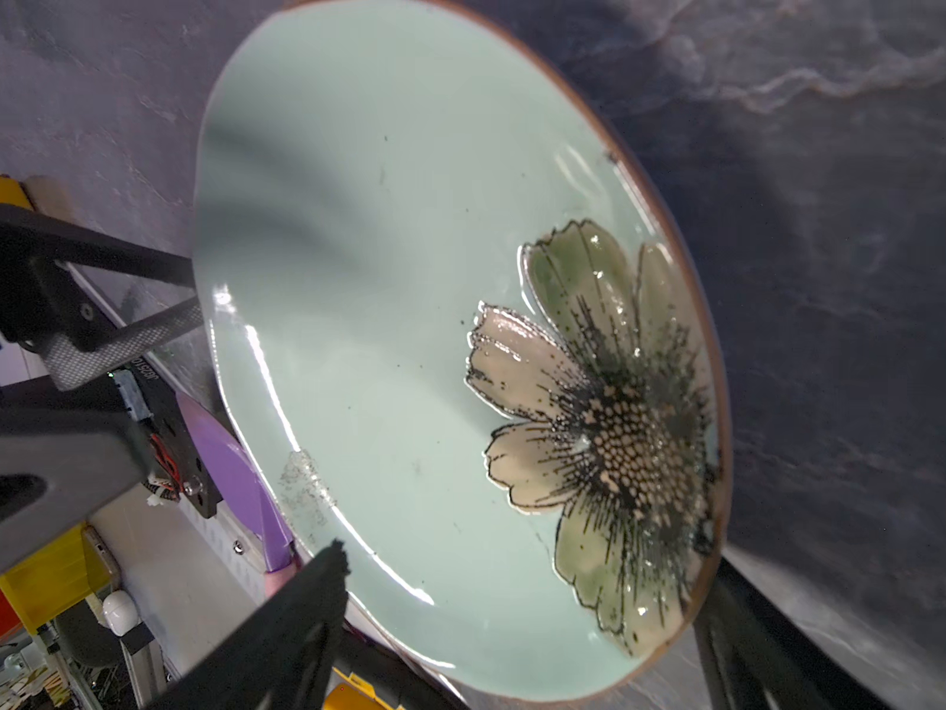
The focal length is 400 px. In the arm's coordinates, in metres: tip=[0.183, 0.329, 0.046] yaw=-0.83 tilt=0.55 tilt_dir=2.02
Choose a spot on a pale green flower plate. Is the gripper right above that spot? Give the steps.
Pale green flower plate: pixel (409, 296)
Where the gripper would land: (555, 504)
Error right in the image ≈ -0.050 m
Error up in the image ≈ 0.052 m
Image right, in the arm's axes = (cos(yaw), sin(yaw)) = (cos(-0.83), sin(-0.83)) = (0.675, -0.738)
Image up, in the arm's axes = (-sin(yaw), cos(yaw)) = (0.738, 0.675)
Move = error right * image right + error up * image up = -0.050 * (0.675, -0.738) + 0.052 * (0.738, 0.675) = (0.005, 0.072) m
Goal = tip + move = (0.183, 0.329) + (0.005, 0.072) = (0.188, 0.401) m
Distance to move = sqrt(0.005^2 + 0.072^2) = 0.072 m
Lined up (within 0.02 m)? 0.072 >= 0.02, so no
